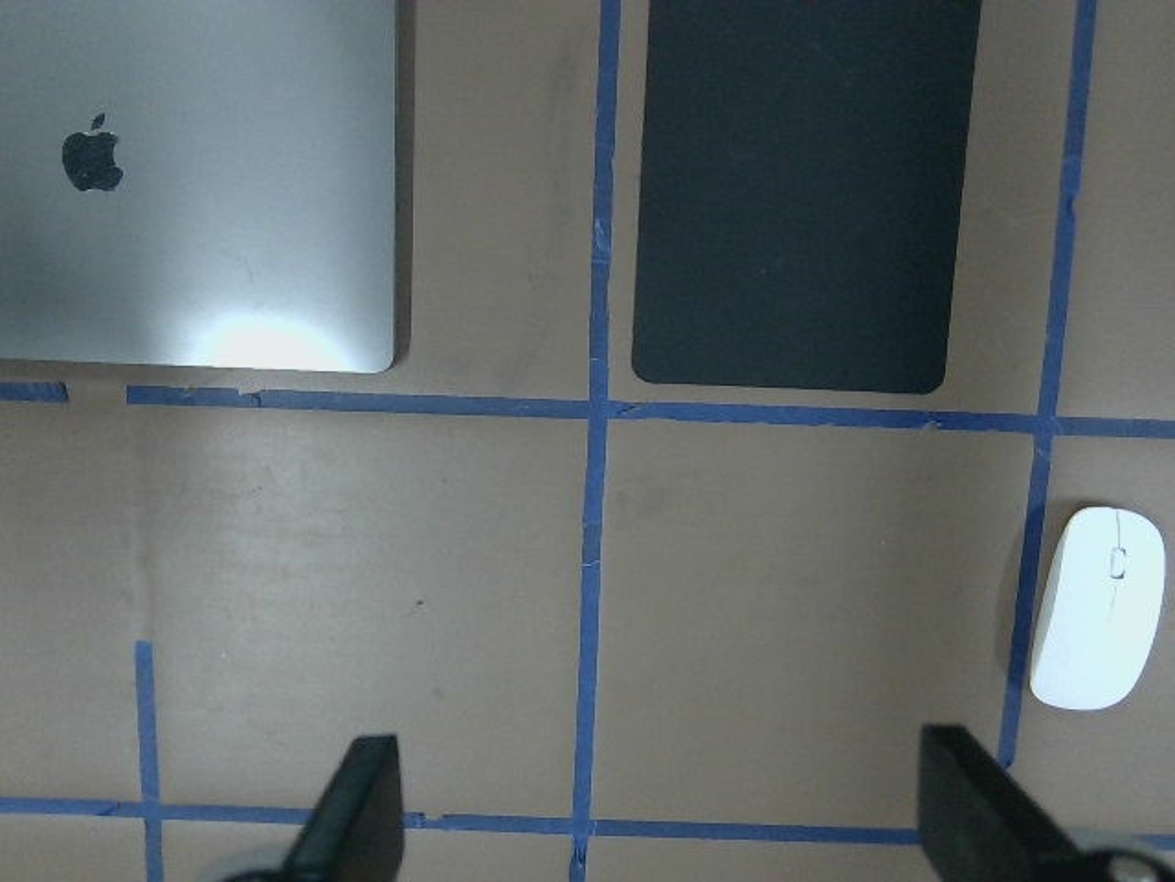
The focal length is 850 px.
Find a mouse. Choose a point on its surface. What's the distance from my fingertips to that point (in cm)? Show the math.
Where the fingertips would meet: pixel (654, 748), depth ≈ 16.0 cm
Mouse: pixel (1107, 574), depth ≈ 44.8 cm
Ahead = object depth − fingertip depth = 44.8 − 16.0 = 28.8 cm
Right of the fingertips ≈ 26.0 cm
Down from the fingertips ≈ 1.2 cm
Total distance = √(ahead² + right² + down²) = √(28.8² + 26.0² + 1.2²) = 38.8 cm
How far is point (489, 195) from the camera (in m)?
0.436
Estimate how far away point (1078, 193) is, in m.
0.436
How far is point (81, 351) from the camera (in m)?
0.441
